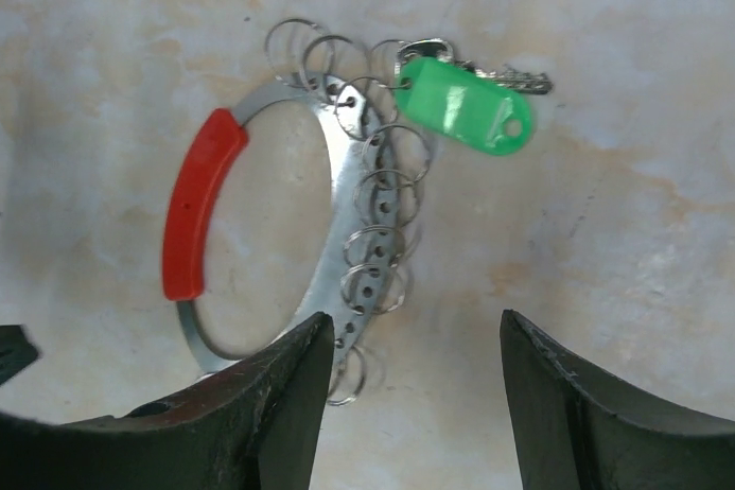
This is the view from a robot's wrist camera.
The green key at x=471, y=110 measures 0.021 m across.
